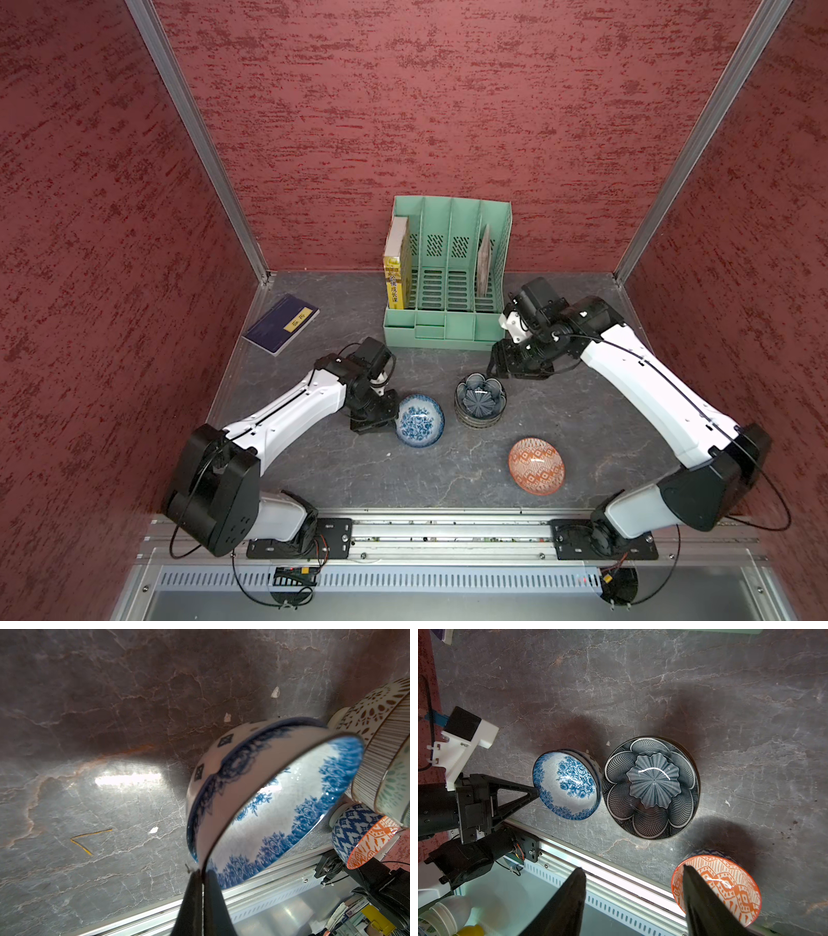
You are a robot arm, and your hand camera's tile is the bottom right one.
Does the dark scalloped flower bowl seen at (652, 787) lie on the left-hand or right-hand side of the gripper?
right
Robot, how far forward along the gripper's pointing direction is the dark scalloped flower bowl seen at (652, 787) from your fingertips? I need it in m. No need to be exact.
0.15
